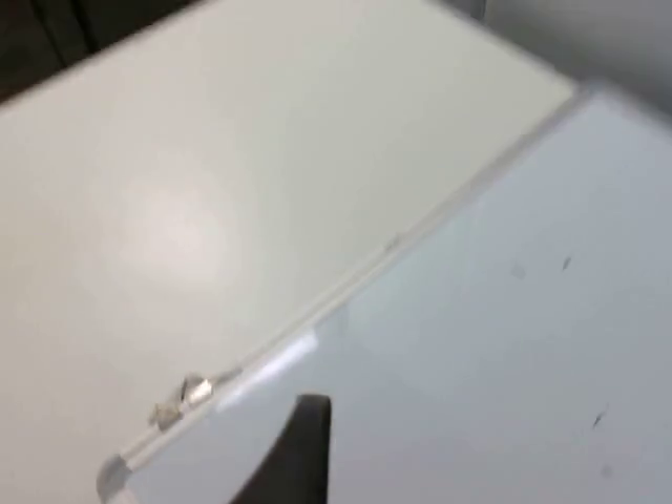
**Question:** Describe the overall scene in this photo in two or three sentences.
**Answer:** A glossy white board with a pale frame and a grey rounded corner lies on a plain off-white surface. A few small dark marks are visible on the board, and a dark gripper tip pokes in from the bottom. The picture is slightly blurry, with light reflecting off the surfaces.

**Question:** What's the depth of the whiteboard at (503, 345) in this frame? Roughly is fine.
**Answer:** 51 cm

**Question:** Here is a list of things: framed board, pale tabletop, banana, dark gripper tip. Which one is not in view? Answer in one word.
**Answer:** Banana

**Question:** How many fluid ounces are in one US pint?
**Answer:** 16 fluid ounces

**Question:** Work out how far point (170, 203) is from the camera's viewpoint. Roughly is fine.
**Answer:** 62 cm

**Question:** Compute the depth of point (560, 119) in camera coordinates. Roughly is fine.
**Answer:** 66 cm

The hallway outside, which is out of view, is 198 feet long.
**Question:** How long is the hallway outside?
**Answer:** 198 feet

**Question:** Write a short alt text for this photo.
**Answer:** Framed white board on a pale surface

